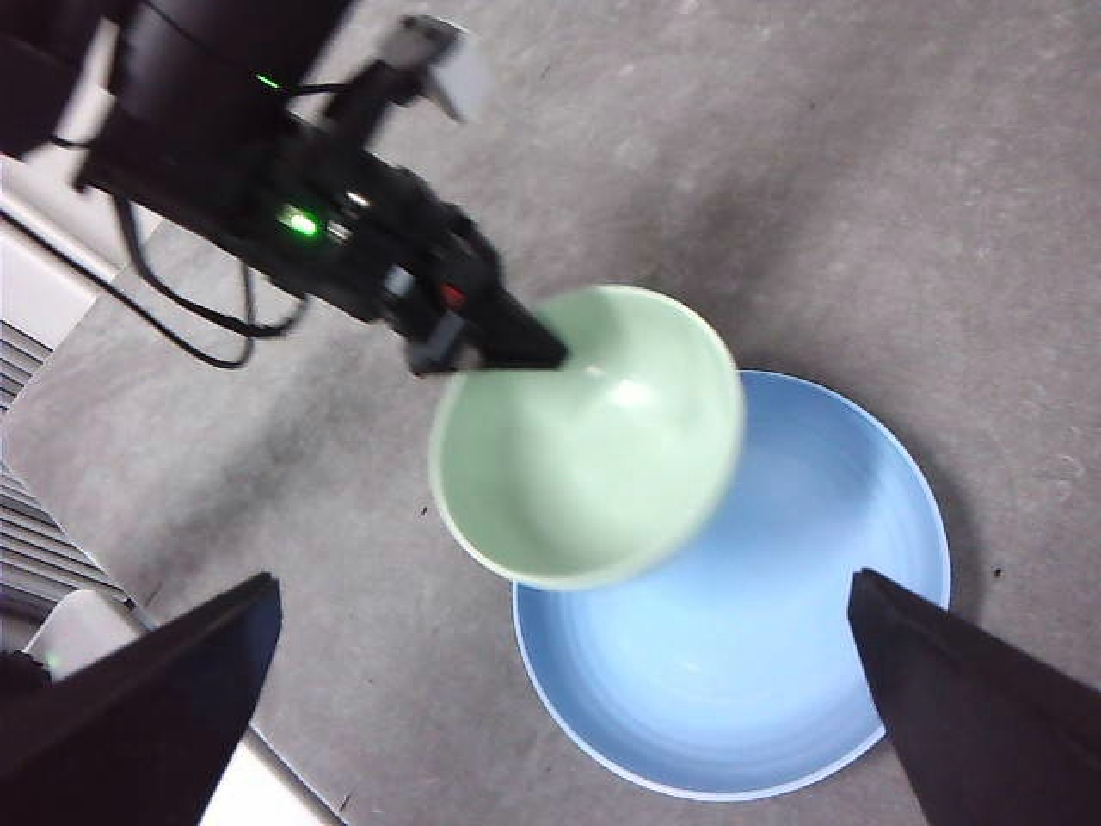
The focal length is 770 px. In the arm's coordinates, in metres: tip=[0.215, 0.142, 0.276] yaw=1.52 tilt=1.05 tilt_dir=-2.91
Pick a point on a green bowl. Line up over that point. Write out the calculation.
Green bowl: at (578, 472)
Spot straight below the gripper: (837, 816)
Offset right in the picture ≈ -0.084 m
Offset up in the picture ≈ 0.145 m
Picture right, in the arm's axes = (cos(yaw), sin(yaw)) = (cos(1.52), sin(1.52)) = (0.051, 0.999)
Picture up, in the arm's axes = (-sin(yaw), cos(yaw)) = (-0.999, 0.051)
Move = offset right * picture right + offset up * picture up = -0.084 * (0.051, 0.999) + 0.145 * (-0.999, 0.051) = (-0.149, -0.077) m
Target = tip + move = (0.215, 0.142) + (-0.149, -0.077) = (0.066, 0.065) m
Length of the move = sqrt((-0.149)^2 + (-0.077)^2) = 0.168 m
Already lined up (within 0.02 m)? 0.168 >= 0.02, so no
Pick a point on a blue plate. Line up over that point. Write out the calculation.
Blue plate: at (706, 675)
Spot straight below the gripper: (837, 816)
Offset right in the picture ≈ -0.045 m
Offset up in the picture ≈ 0.058 m
Picture right, in the arm's axes = (cos(yaw), sin(yaw)) = (cos(1.52), sin(1.52)) = (0.051, 0.999)
Picture up, in the arm's axes = (-sin(yaw), cos(yaw)) = (-0.999, 0.051)
Move = offset right * picture right + offset up * picture up = -0.045 * (0.051, 0.999) + 0.058 * (-0.999, 0.051) = (-0.060, -0.042) m
Target = tip + move = (0.215, 0.142) + (-0.060, -0.042) = (0.155, 0.100) m
Length of the move = sqrt((-0.060)^2 + (-0.042)^2) = 0.073 m
Already lined up (within 0.02 m)? 0.073 >= 0.02, so no
